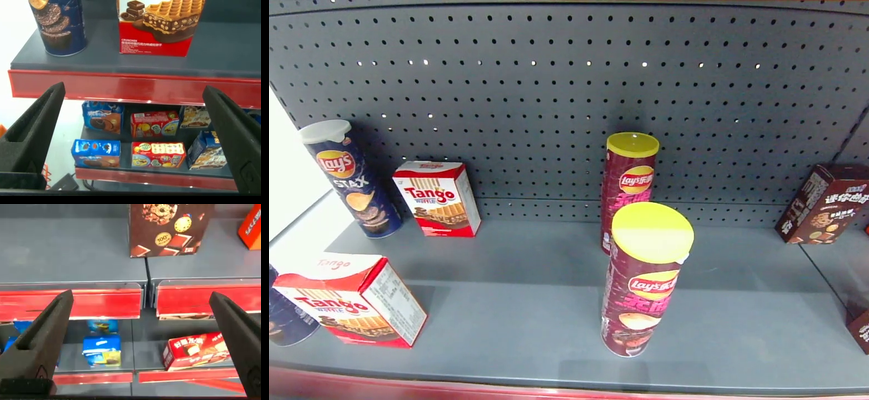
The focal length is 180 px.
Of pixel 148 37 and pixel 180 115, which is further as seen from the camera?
pixel 180 115

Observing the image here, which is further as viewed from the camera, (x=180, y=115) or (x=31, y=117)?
(x=180, y=115)

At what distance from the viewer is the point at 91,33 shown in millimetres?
298

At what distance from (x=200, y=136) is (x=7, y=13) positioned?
2.765 m

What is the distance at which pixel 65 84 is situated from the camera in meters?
0.247

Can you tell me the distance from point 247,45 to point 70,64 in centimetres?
26.7

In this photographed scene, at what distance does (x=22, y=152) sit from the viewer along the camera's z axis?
0.069m

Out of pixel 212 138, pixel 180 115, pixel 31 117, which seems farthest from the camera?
pixel 180 115

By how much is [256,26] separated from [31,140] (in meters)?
0.385

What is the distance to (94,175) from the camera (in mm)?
555

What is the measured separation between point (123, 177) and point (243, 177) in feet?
1.711

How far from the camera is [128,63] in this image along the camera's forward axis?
0.249 m

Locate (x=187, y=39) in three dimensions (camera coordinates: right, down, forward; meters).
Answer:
(0.075, -0.077, 0.243)

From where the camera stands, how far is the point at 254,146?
0.080m

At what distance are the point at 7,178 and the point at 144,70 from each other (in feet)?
0.678

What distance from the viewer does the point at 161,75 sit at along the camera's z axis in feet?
0.798

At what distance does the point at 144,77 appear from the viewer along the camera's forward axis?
241 mm

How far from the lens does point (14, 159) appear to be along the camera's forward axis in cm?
6.6

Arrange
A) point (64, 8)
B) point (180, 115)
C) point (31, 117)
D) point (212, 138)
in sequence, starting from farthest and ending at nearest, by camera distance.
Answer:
point (180, 115) → point (212, 138) → point (64, 8) → point (31, 117)

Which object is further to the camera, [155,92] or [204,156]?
[204,156]

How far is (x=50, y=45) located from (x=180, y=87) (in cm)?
19.2

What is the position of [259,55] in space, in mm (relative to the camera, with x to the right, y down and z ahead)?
(184, -61, 266)

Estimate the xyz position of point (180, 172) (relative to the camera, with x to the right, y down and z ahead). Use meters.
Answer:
(0.150, 0.223, 0.541)
